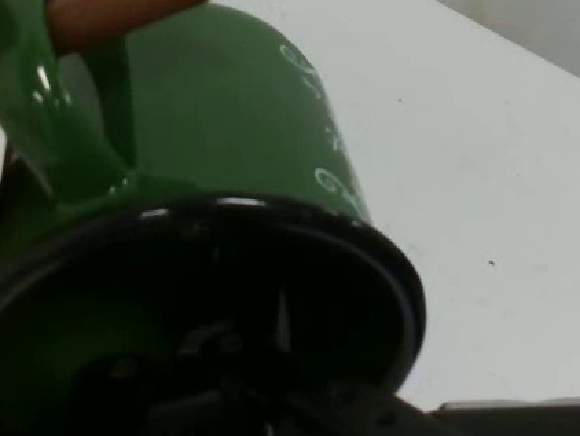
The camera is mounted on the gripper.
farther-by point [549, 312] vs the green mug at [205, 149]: 0.32 m.
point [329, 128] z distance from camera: 0.19 m.
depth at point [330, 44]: 0.59 m.
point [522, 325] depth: 0.48 m.
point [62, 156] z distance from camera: 0.14 m.
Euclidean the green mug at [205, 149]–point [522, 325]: 0.36 m.
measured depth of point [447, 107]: 0.58 m.
